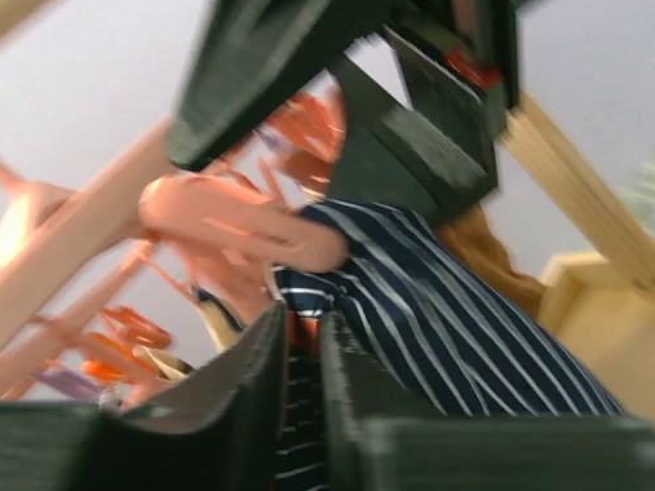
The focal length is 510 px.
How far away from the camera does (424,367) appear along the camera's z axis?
158 millimetres

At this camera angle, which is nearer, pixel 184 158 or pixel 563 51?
pixel 184 158

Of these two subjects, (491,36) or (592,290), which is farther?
(592,290)

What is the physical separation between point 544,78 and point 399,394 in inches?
26.29

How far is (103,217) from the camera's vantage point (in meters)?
0.159

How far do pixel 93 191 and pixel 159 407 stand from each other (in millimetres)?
105

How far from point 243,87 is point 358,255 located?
67mm

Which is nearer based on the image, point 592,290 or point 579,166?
point 579,166

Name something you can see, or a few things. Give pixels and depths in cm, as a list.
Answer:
- underwear (428, 321): 16.2 cm

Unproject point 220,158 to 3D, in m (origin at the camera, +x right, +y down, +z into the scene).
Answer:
(-0.025, -0.021, 0.120)

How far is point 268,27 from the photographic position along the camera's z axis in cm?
12.0

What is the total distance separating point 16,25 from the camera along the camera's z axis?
0.306 m

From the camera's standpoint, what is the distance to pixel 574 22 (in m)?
0.652

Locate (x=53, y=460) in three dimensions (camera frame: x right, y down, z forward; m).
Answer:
(-0.018, 0.014, 0.032)

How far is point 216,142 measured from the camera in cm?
11.7

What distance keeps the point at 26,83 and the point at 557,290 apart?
2.059 ft

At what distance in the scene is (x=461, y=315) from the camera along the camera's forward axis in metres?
0.166

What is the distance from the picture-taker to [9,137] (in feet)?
1.745
